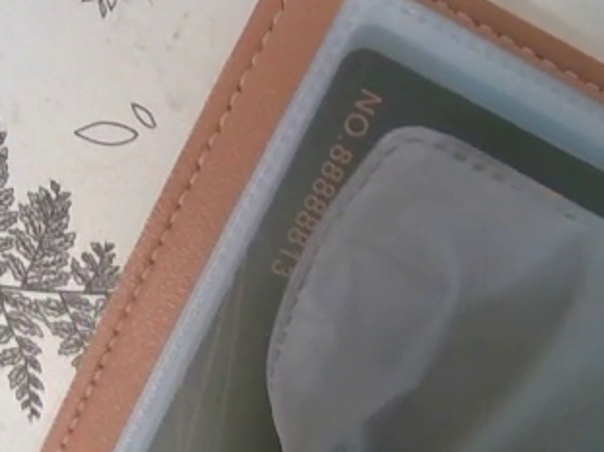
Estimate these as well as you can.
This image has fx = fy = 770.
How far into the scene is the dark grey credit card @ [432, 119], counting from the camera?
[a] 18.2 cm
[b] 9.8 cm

[b]

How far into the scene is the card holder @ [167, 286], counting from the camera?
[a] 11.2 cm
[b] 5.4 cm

[a]

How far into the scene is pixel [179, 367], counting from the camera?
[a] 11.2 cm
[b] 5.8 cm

[a]

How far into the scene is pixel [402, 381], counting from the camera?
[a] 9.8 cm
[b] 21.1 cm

[a]

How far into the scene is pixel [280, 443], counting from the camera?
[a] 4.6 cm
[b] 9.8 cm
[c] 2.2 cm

[b]

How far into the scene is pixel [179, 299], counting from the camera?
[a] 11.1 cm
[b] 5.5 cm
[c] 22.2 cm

[a]

